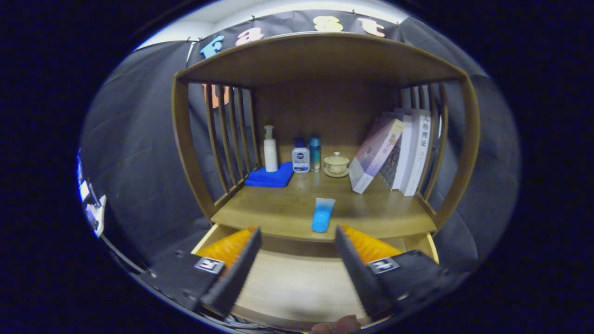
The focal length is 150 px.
Prompt: What's the depth of the blue tube at 323,214 in this frame? Tell me briefly.
Response: The depth is 26.9 cm.

Prompt: How far does the camera sit from the folded blue cloth at 270,177? Tell me briefly.
Response: About 45.3 cm from the camera.

Prompt: Who is nearer to the camera, the lidded cup at 336,164 or the point at 278,208? Tell me briefly.
Response: The point at 278,208, I think.

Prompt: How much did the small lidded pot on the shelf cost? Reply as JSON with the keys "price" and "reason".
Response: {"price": null, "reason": "The price can't be told from the photo."}

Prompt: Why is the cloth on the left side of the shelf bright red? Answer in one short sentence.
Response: The cloth on the left side of the shelf is blue, not red.

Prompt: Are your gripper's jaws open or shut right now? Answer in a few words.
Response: They are open.

